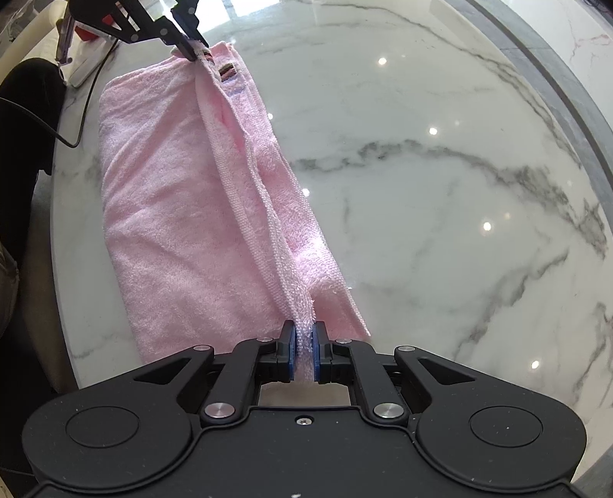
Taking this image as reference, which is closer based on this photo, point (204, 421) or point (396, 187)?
point (204, 421)

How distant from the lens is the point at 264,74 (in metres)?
0.23

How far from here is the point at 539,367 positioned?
157mm

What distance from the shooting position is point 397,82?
0.22 metres

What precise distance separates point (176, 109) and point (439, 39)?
0.27m

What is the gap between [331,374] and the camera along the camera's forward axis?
0.09 m

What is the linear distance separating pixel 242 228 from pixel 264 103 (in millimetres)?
139

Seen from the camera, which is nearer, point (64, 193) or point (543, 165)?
point (543, 165)

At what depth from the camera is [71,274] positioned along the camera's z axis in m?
0.23

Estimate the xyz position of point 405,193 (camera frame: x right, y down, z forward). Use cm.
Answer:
(7.1, -4.0, 19.7)

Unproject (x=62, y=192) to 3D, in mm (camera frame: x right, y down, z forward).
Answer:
(-302, -74, 257)

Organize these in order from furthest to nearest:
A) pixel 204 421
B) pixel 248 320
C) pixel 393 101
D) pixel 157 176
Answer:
pixel 393 101, pixel 157 176, pixel 248 320, pixel 204 421

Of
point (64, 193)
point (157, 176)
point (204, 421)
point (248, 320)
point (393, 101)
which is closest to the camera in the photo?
point (204, 421)

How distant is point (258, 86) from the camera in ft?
0.76

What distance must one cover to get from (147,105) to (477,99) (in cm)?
28.9

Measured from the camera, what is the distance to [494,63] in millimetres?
208

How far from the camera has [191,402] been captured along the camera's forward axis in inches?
2.56

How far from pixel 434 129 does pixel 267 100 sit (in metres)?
0.14

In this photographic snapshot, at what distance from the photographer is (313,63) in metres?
0.23

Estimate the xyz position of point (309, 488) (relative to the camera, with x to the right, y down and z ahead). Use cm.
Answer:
(0.1, 3.9, 3.5)

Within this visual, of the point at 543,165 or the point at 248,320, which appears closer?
the point at 248,320

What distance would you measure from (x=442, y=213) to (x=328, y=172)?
0.291 feet

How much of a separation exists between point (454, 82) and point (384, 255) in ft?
0.59
